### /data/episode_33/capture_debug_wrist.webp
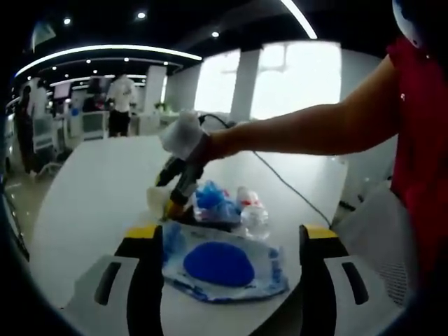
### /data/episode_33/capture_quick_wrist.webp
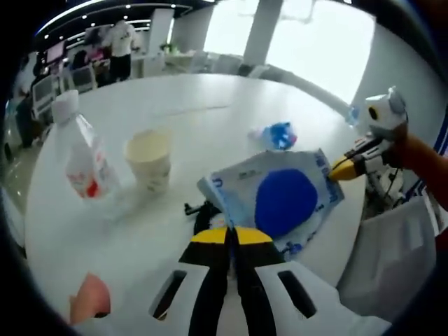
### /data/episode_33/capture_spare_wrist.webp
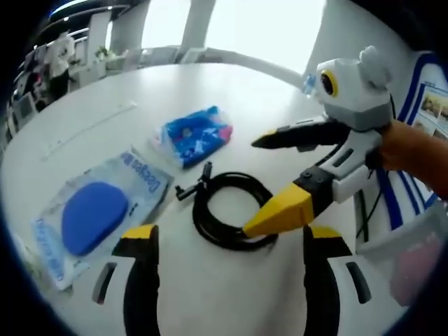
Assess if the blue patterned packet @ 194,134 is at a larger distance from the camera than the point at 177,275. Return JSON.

{"value": true}

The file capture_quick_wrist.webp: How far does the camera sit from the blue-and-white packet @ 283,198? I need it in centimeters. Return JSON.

{"value_cm": 15.4}

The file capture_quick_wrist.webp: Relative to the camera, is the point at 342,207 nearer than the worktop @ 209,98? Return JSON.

{"value": true}

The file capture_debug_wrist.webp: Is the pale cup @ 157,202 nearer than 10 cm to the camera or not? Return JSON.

{"value": false}

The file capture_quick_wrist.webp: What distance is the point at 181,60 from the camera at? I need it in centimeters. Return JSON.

{"value_cm": 245.5}

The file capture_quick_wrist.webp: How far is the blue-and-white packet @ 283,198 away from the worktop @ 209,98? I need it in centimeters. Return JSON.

{"value_cm": 52.7}

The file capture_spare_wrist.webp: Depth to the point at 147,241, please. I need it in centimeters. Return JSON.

{"value_cm": 7.3}

